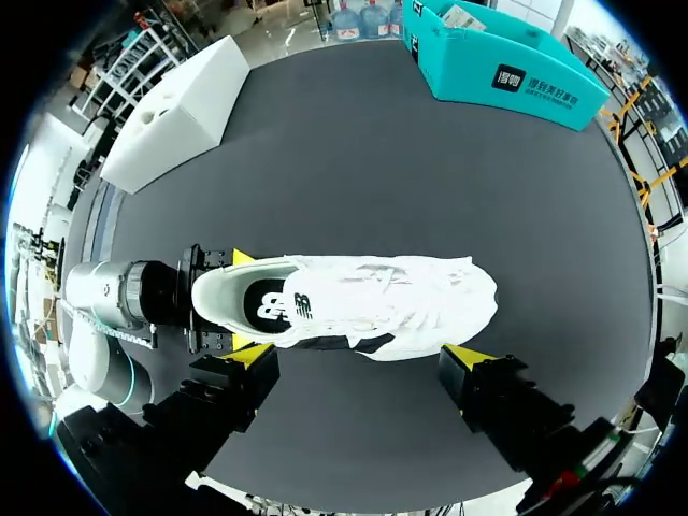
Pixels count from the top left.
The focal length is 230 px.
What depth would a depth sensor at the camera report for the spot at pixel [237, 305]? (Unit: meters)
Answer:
0.213 meters
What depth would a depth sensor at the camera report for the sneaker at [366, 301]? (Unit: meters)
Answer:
0.174 meters
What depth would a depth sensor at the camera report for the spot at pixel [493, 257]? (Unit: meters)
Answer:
0.249 meters
